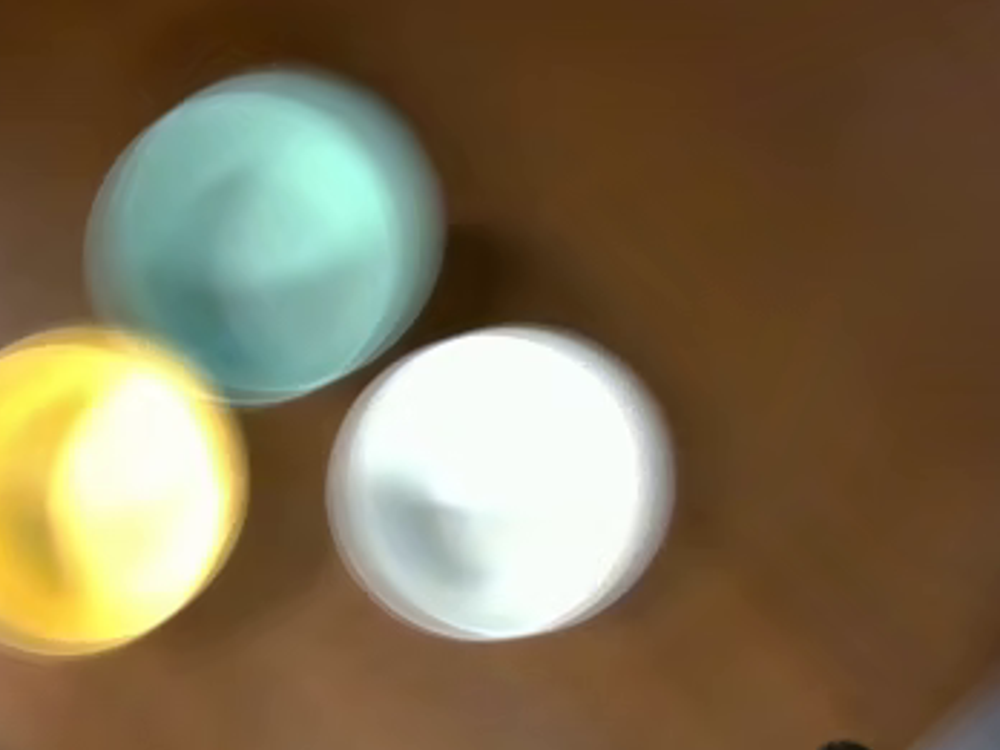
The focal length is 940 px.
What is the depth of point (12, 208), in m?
0.41
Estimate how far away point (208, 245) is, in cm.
40.9
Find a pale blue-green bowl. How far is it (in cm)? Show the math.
Position in the image: (268, 219)
Edge pixels: (138, 141), (410, 318)
Span in the image = sqrt((410 - 138)^2 + (318 - 141)^2) = 325 px
Actual span ≈ 14.0 cm
Distance = focal length * actual span / span in the image = 940 * 14.0 / 325 = 40.5 cm
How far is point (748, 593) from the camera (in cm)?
42.3
